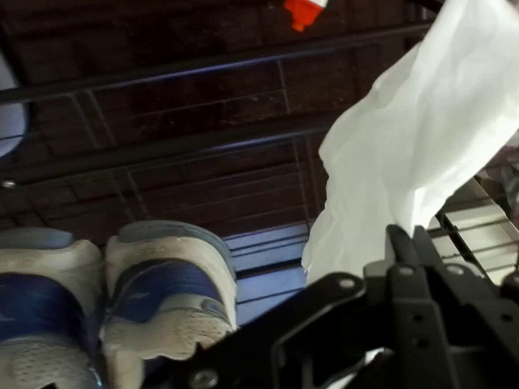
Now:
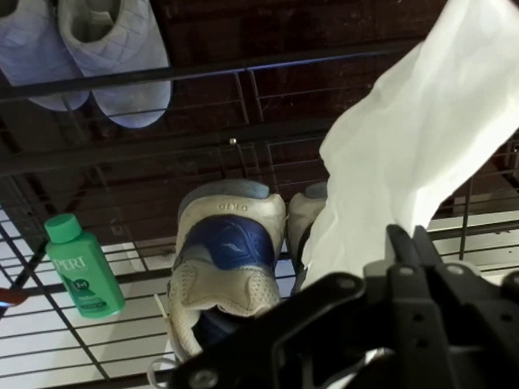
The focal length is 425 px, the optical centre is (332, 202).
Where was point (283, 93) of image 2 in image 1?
[163, 110]
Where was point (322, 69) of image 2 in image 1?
[203, 84]
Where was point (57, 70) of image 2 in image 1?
out of view
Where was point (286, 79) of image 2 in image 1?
[164, 96]
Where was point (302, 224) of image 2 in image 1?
[112, 274]
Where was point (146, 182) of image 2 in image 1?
[20, 216]
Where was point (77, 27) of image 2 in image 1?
out of view
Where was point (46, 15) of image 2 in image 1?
out of view
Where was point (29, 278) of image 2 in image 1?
out of view
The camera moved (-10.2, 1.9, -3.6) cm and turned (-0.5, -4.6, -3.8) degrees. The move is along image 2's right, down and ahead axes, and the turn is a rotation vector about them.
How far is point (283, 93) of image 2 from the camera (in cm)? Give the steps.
In image 1: (163, 110)
Lens distortion: small
Without the rotation = (163, 110) rotated by (0.5, 4.6, 3.8) degrees = (207, 99)
Parallax in x = 207 - 283 = -76 px
Pixels from centre = 207 - 332 = -125 px
Depth = (focal length × move right - pixels from centre × move ahead) / parallax = (425 × (-10.2) - (-125) × (-3.6)) / (-76) = (-4335 - 450) / (-76) = -4785 / (-76) = 63.0 cm
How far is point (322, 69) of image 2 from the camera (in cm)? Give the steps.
In image 1: (203, 84)
Lens distortion: small
Without the rotation = (203, 84) rotated by (0.5, 4.6, 3.8) degrees = (247, 75)
Parallax in x = 247 - 322 = -75 px
Pixels from centre = 247 - 332 = -85 px
Depth = (focal length × move right - pixels from centre × move ahead) / parallax = (425 × (-10.2) - (-85) × (-3.6)) / (-75) = (-4335 - 306) / (-75) = -4641 / (-75) = 61.9 cm
